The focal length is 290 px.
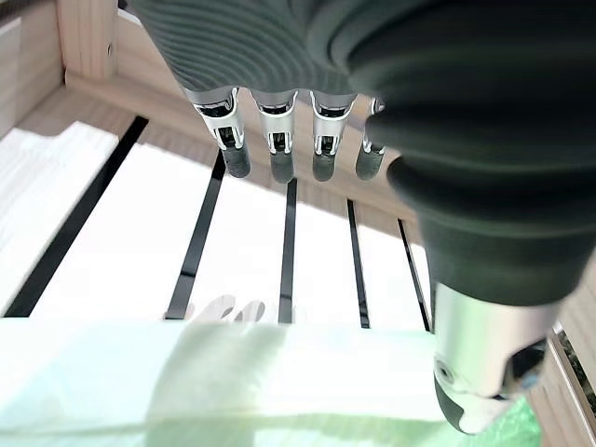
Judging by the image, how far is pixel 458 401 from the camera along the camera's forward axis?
75 mm

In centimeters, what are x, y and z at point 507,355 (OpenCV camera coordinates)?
(4.5, 2.5, 6.5)

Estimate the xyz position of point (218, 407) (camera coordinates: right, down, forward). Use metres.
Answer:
(-0.051, 0.096, 0.170)

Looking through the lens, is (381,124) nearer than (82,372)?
Yes

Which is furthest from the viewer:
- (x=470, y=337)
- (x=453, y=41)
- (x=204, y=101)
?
(x=204, y=101)

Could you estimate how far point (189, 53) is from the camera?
0.232ft

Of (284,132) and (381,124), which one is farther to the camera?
(284,132)

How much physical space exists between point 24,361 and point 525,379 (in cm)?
20.5

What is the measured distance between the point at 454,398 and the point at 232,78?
0.103m

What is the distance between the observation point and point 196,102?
105mm

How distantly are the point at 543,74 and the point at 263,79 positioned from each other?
6.2cm

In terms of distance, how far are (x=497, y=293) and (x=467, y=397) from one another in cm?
3.0

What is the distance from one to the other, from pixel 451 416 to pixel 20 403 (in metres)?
0.183

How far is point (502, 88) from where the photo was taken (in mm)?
47

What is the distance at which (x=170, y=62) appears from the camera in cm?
7.8

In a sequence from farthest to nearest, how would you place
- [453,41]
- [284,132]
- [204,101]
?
[284,132] > [204,101] > [453,41]

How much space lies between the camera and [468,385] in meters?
0.071

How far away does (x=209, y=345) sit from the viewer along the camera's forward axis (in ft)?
0.629

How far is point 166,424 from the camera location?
0.510ft

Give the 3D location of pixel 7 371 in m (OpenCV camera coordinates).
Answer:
(-0.142, 0.062, 0.137)

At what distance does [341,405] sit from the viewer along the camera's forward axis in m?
0.195

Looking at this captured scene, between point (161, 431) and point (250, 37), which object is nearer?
point (250, 37)

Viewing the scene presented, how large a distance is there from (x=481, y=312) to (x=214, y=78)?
0.091 meters
